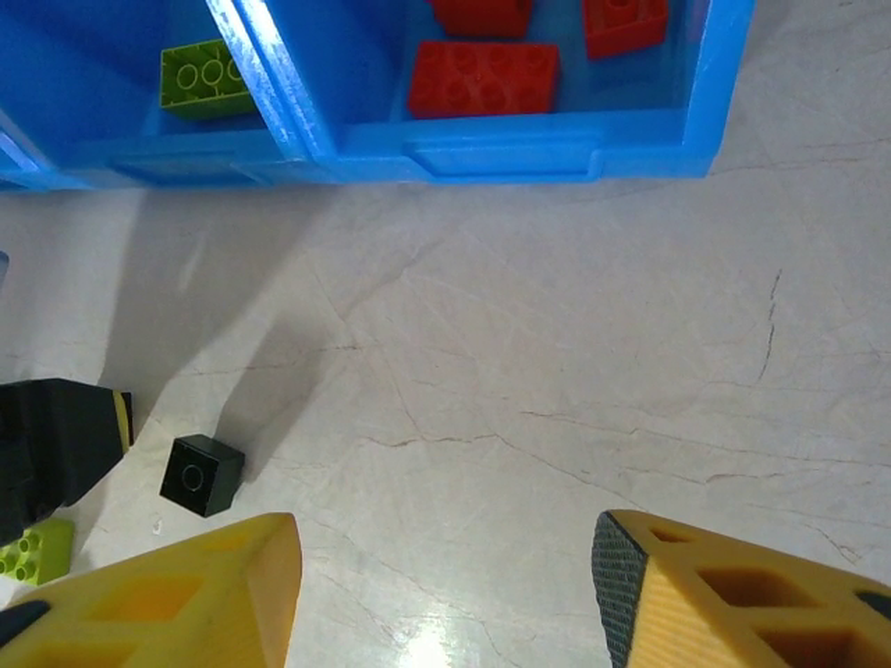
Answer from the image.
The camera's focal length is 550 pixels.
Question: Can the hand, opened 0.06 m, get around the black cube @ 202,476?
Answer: yes

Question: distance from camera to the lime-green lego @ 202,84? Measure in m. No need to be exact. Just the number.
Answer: 0.28

